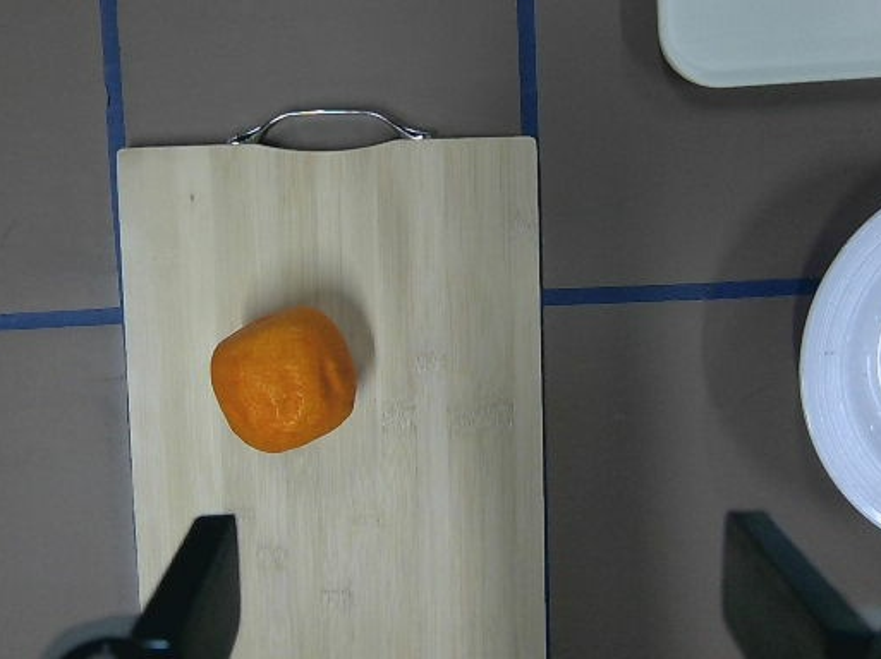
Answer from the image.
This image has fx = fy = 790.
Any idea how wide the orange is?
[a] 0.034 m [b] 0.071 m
[b]
